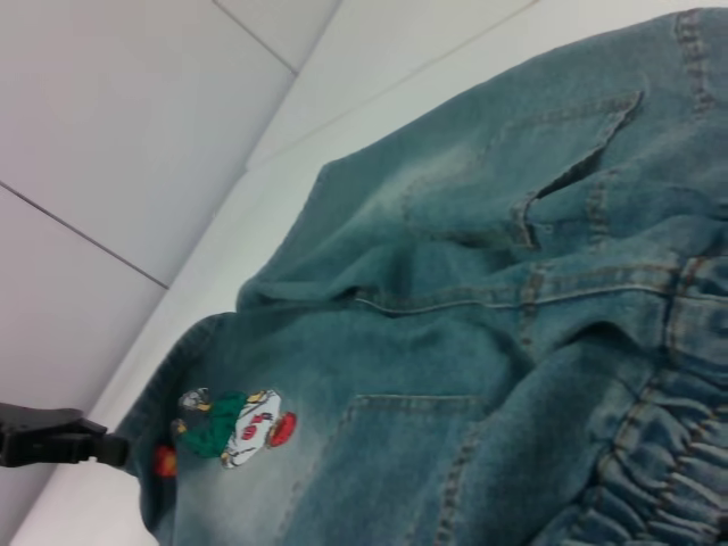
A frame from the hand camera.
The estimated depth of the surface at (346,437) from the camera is 37.6 cm.
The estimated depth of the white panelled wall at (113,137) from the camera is 91.0 cm.
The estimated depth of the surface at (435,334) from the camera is 35.4 cm.
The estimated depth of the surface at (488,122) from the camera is 44.4 cm.
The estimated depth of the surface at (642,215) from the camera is 26.3 cm.
